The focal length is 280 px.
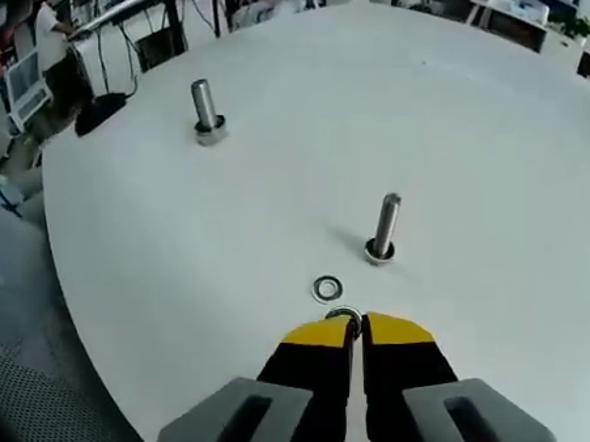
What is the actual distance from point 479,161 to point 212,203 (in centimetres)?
26.4

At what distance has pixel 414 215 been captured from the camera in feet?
0.669

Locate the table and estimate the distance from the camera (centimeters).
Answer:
(538,209), 18.9 centimeters

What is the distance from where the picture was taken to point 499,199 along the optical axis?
0.202 metres

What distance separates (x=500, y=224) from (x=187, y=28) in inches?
87.46

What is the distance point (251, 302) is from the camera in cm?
17.6

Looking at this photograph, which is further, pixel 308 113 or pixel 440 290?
pixel 308 113

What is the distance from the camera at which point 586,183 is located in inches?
7.75

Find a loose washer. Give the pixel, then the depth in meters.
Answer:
[329,289], 0.176 meters

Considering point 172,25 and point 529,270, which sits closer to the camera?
point 529,270

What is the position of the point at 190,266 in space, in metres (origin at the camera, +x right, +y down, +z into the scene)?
(-0.079, 0.035, 0.196)

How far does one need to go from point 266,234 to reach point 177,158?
0.146 meters

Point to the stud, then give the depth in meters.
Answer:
[383, 230], 0.157 meters

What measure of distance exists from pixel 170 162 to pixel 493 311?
321 mm

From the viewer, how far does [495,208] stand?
19.8 cm

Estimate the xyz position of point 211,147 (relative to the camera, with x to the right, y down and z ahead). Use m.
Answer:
(-0.091, -0.076, 0.279)

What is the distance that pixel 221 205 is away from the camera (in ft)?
0.748

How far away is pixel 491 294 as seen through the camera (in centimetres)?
15.4

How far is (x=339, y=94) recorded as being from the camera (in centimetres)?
32.5

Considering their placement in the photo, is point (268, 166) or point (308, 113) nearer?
point (268, 166)
